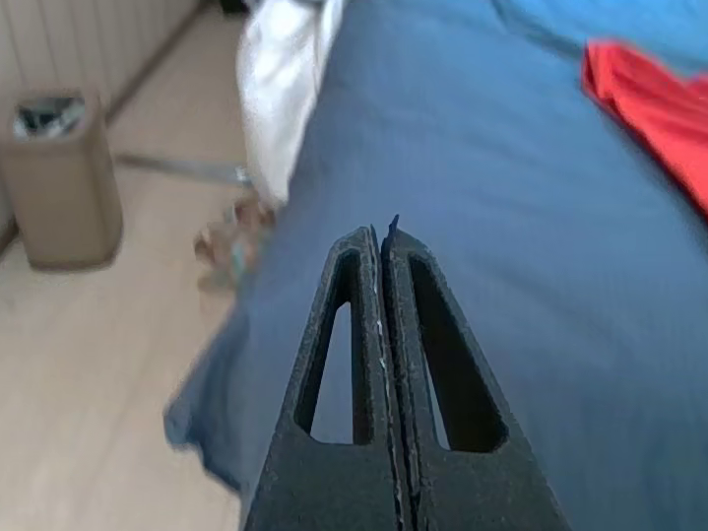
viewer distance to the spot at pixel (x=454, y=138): 524 millimeters
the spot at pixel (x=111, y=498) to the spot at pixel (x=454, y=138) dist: 722 millimeters
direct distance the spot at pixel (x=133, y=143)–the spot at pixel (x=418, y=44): 1097 millimeters
